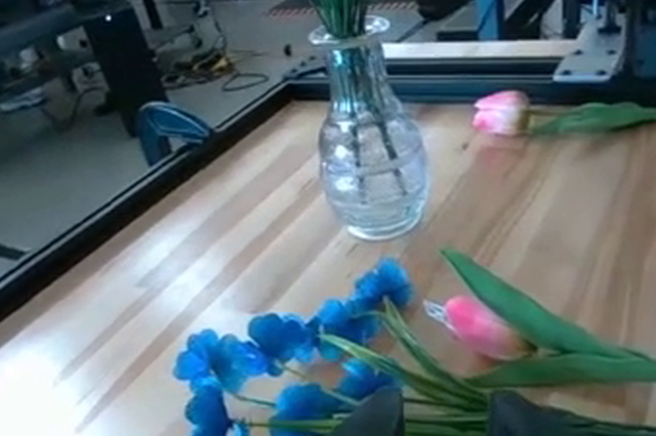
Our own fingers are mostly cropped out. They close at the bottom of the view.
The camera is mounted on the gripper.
The pink tulip at (x=478, y=324): left or right of the hand?
right
From the fingertips, how far forward (along the gripper axis) is the pink tulip at (x=478, y=324) (m)?
0.193
